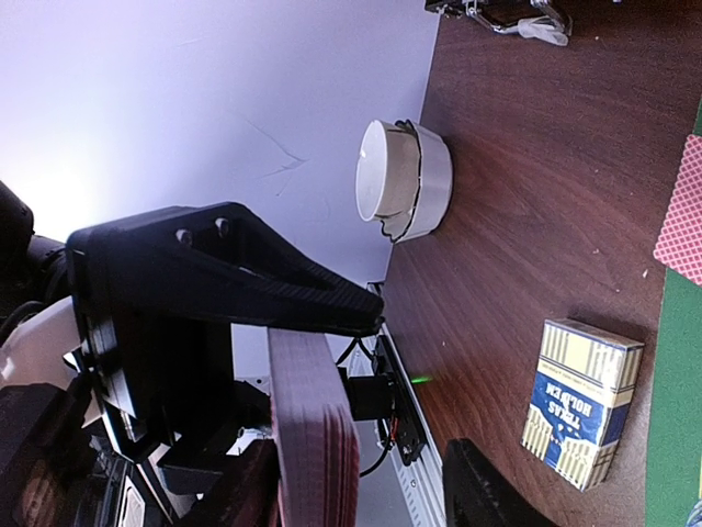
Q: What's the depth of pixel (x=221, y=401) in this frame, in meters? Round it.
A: 0.16 m, roughly.
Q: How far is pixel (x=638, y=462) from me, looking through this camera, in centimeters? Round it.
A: It's 14 cm away.
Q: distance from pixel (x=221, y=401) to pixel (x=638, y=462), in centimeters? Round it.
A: Somewhere around 22 cm.
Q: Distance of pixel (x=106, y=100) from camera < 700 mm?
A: yes
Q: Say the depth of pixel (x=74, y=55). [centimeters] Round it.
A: The depth is 37 cm.
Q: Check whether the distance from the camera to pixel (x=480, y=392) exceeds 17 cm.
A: yes
